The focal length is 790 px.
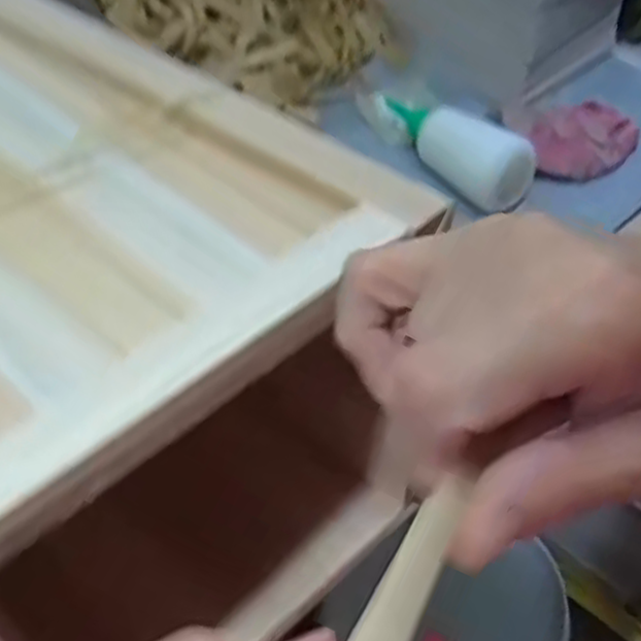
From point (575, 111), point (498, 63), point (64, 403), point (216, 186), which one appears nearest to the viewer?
point (64, 403)

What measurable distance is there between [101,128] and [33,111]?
0.126 ft

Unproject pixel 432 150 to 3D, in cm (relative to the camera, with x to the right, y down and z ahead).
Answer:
(9.9, -14.4, 70.2)

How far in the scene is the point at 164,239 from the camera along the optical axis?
338mm

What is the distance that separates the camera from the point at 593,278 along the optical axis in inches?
6.67

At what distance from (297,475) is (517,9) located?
504 millimetres

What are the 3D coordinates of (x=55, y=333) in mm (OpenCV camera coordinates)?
(-93, 6, 302)

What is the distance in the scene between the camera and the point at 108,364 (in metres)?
0.29

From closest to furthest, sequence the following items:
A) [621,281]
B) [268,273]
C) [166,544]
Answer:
[621,281] → [268,273] → [166,544]

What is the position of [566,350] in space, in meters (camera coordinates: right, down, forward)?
(0.053, 0.007, 0.166)

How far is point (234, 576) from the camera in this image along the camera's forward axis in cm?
46.5

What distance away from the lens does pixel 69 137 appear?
39.5 cm

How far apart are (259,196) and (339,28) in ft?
1.72

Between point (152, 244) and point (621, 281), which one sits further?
point (152, 244)

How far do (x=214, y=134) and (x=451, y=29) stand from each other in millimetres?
521

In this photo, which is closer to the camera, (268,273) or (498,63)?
(268,273)

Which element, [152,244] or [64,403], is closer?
[64,403]

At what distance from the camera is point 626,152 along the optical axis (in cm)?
73.3

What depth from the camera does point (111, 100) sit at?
0.41 metres

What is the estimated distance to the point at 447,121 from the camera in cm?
69.1

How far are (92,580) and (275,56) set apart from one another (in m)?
0.51

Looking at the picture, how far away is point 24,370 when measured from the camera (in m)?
0.29

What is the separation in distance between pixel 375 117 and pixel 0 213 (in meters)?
0.47
